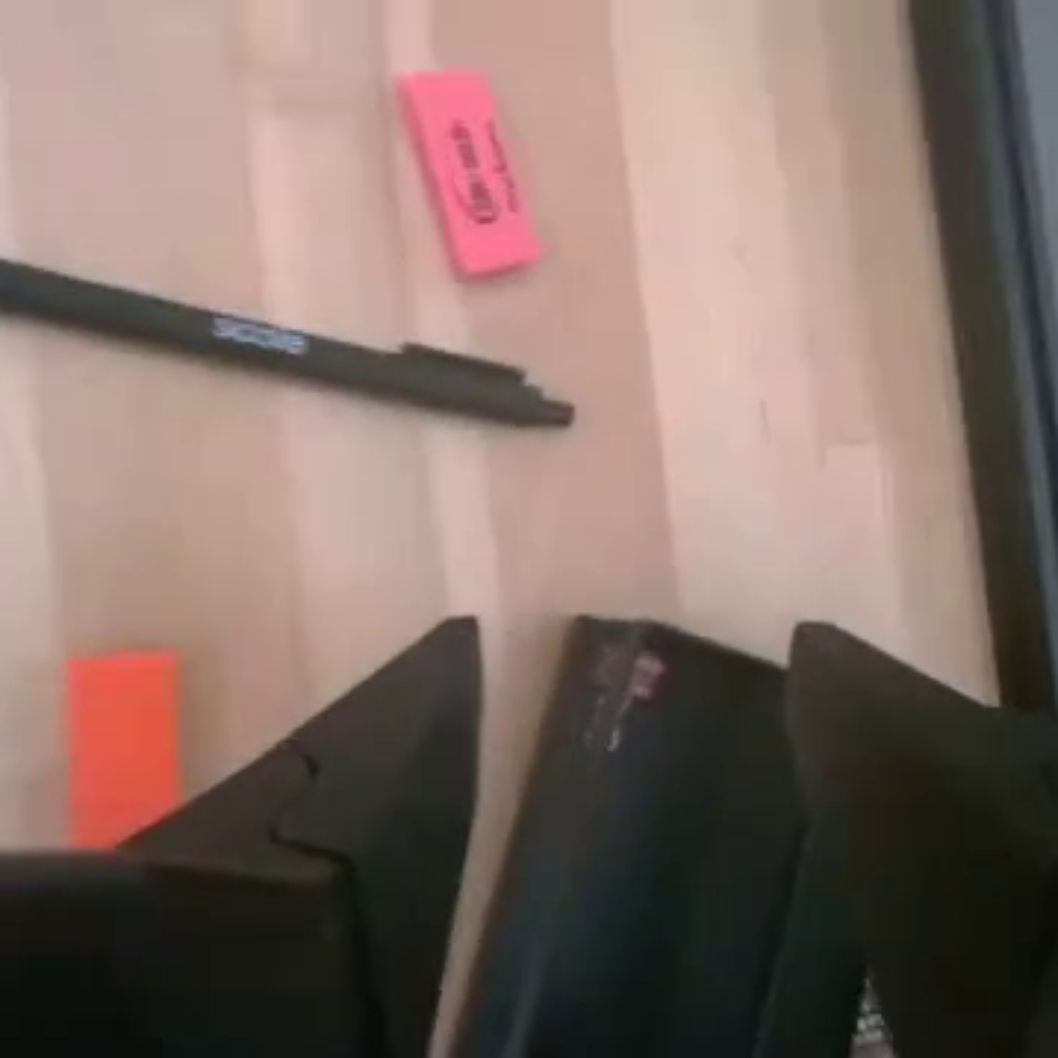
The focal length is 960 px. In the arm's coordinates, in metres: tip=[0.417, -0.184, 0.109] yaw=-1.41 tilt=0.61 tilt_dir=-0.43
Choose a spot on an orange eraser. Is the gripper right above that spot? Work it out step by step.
Orange eraser: at (122, 747)
Spot straight below the gripper: (400, 673)
Error right in the image ≈ -0.056 m
Error up in the image ≈ -0.014 m
Image right, in the arm's axes = (cos(yaw), sin(yaw)) = (cos(-1.41), sin(-1.41)) = (0.160, -0.987)
Image up, in the arm's axes = (-sin(yaw), cos(yaw)) = (0.987, 0.160)
Move = error right × image right + error up × image up = -0.056 × (0.160, -0.987) + (-0.014) × (0.987, 0.160) = (-0.023, 0.053) m
New position = tip + move = (0.417, -0.184) + (-0.023, 0.053) = (0.394, -0.131) m
Distance to move = √((-0.023)² + 0.053²) = 0.058 m
Lined up (within 0.02 m)? 0.058 ≥ 0.02, so no
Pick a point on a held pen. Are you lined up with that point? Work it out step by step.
Held pen: at (231, 334)
Spot straight below the gripper: (400, 673)
Error right in the image ≈ -0.039 m
Error up in the image ≈ 0.070 m
Image right, in the arm's axes = (cos(yaw), sin(yaw)) = (cos(-1.41), sin(-1.41)) = (0.160, -0.987)
Image up, in the arm's axes = (-sin(yaw), cos(yaw)) = (0.987, 0.160)
Move = error right × image right + error up × image up = -0.039 × (0.160, -0.987) + 0.070 × (0.987, 0.160) = (0.063, 0.050) m
New position = tip + move = (0.417, -0.184) + (0.063, 0.050) = (0.480, -0.134) m
Distance to move = √(0.063² + 0.050²) = 0.080 m
Lined up (within 0.02 m)? 0.080 ≥ 0.02, so no
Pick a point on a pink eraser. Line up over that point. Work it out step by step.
Pink eraser: at (473, 172)
Spot straight below the gripper: (400, 673)
Error right in the image ≈ 0.013 m
Error up in the image ≈ 0.115 m
Image right, in the arm's axes = (cos(yaw), sin(yaw)) = (cos(-1.41), sin(-1.41)) = (0.160, -0.987)
Image up, in the arm's axes = (-sin(yaw), cos(yaw)) = (0.987, 0.160)
Move = error right × image right + error up × image up = 0.013 × (0.160, -0.987) + 0.115 × (0.987, 0.160) = (0.116, 0.006) m
New position = tip + move = (0.417, -0.184) + (0.116, 0.006) = (0.533, -0.178) m
Distance to move = √(0.116² + 0.006²) = 0.116 m
Lined up before moving (within 0.02 m)? 0.116 ≥ 0.02, so no
